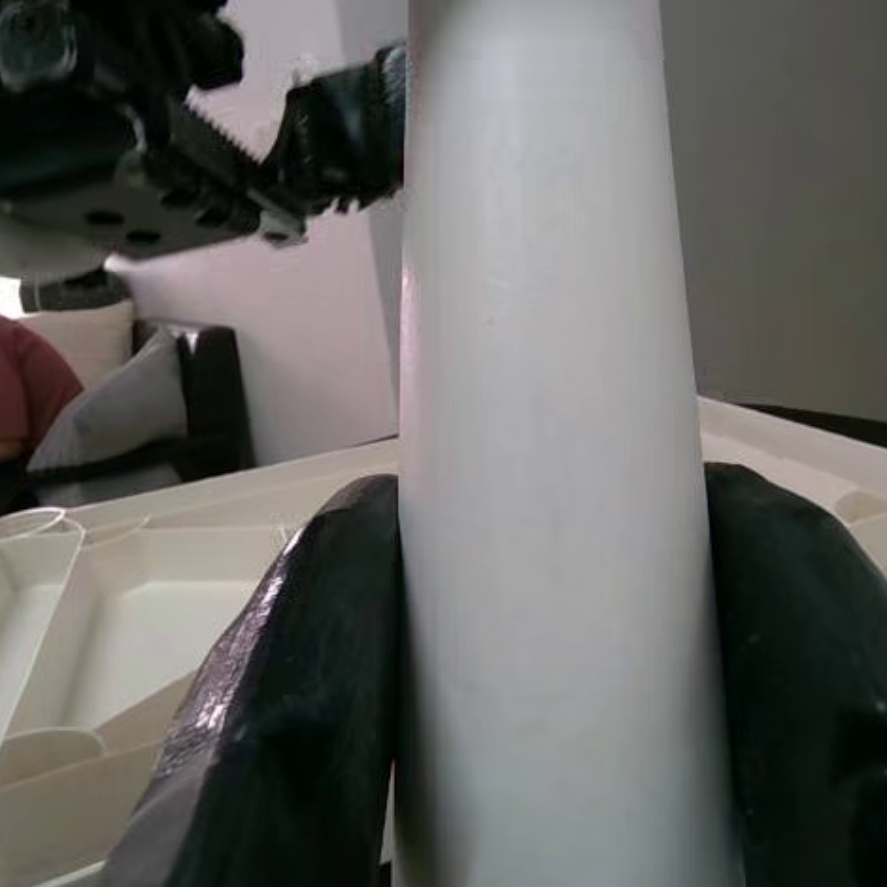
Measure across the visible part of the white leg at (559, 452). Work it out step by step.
Actual size ≈ 3.1 cm
Opposite edges: (402, 452), (699, 452)
Apparent size = 699 − 402 = 297 px
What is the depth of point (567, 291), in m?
0.076
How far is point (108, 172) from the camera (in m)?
0.109
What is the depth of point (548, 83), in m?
0.077
